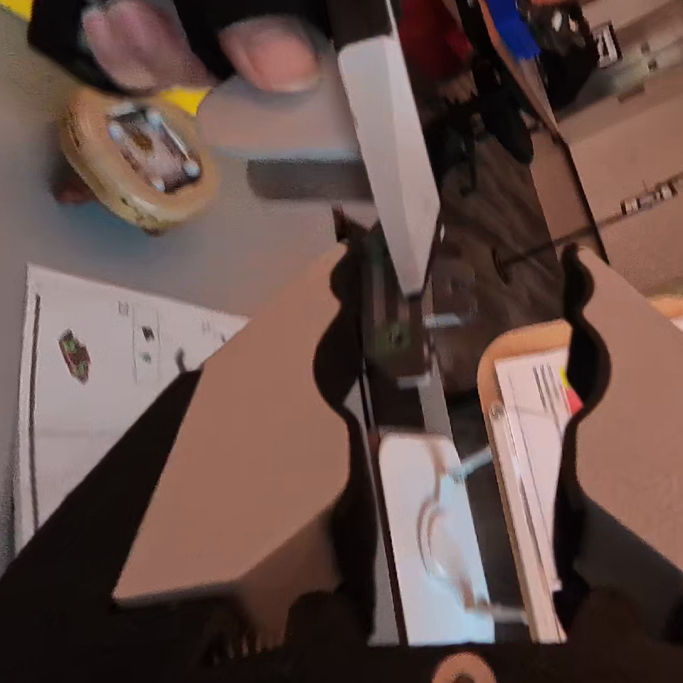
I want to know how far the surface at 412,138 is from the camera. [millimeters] Approximately 144 mm.
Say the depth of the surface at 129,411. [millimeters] Approximately 399 mm.
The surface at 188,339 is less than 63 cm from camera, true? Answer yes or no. Yes.
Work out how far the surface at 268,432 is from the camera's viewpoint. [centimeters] Approximately 8.7 cm.
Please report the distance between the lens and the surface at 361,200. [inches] Approximately 7.3 in.
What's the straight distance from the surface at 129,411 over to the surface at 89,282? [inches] Approximately 3.4 in.
